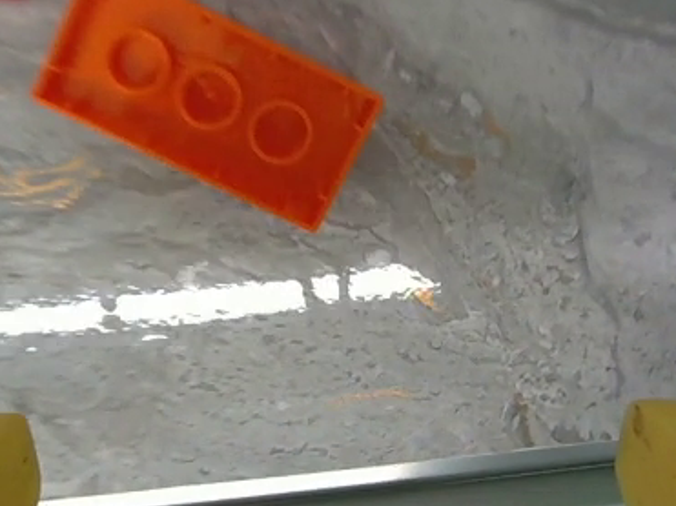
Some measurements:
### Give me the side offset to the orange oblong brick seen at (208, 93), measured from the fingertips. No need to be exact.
From here, 2 centimetres to the left.

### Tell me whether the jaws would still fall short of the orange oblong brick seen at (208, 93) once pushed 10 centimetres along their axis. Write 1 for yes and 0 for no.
0

